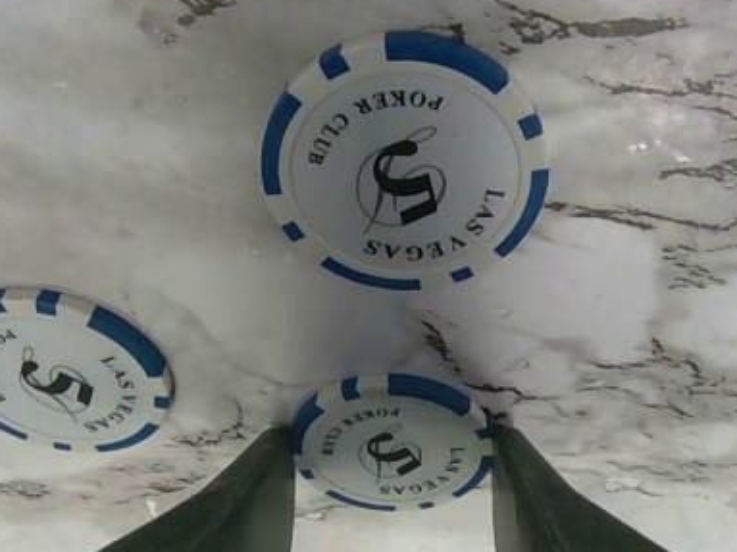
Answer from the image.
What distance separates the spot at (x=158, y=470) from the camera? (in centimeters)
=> 16 centimetres
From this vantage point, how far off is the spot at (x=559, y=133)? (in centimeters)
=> 10 centimetres
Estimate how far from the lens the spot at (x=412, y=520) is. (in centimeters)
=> 17 centimetres
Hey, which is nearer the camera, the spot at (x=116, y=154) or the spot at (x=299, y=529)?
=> the spot at (x=116, y=154)
